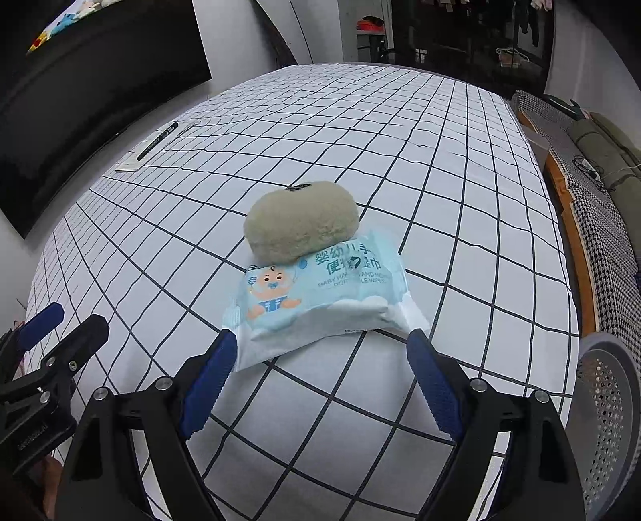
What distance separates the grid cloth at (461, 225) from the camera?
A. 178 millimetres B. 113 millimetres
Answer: A
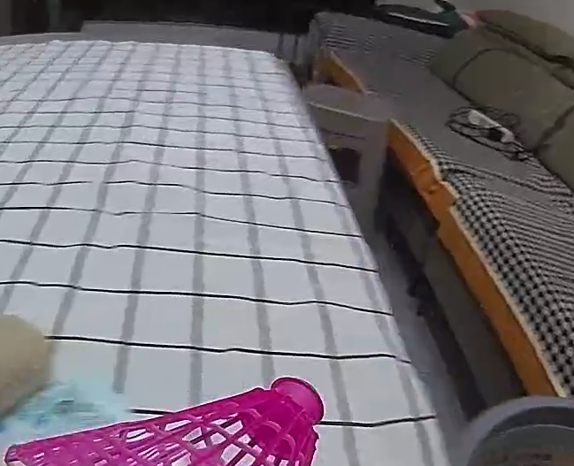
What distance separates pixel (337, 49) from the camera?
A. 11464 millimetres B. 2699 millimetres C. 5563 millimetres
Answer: B
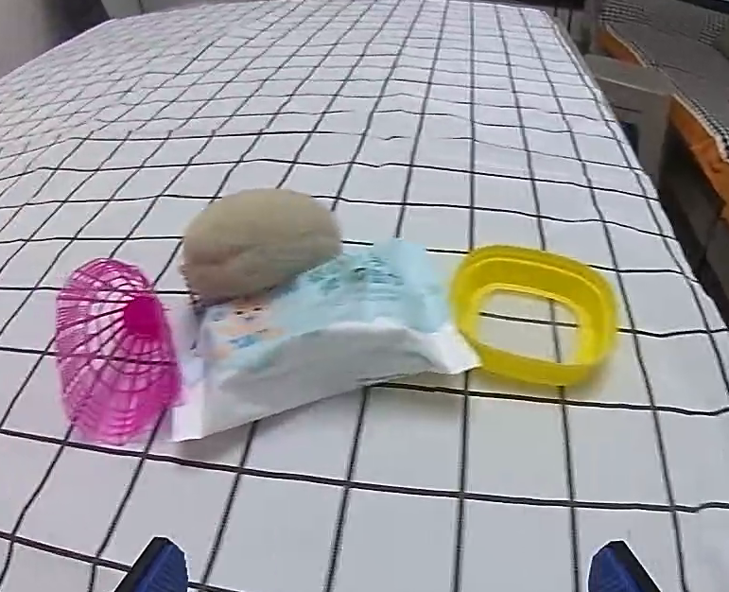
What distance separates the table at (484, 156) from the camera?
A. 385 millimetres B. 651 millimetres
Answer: A
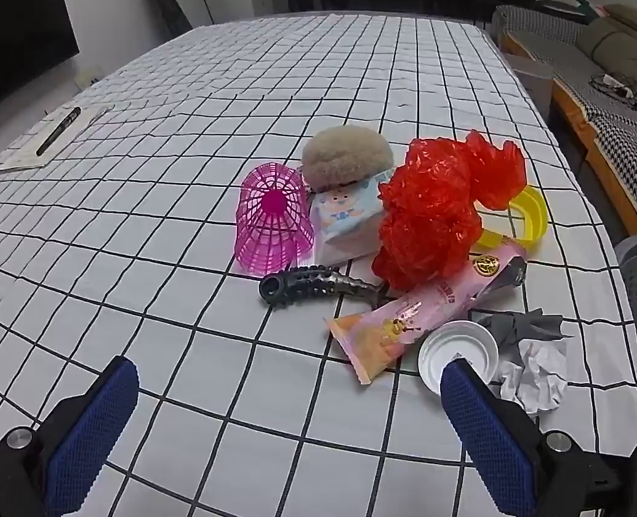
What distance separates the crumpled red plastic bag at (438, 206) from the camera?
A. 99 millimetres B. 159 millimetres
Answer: B
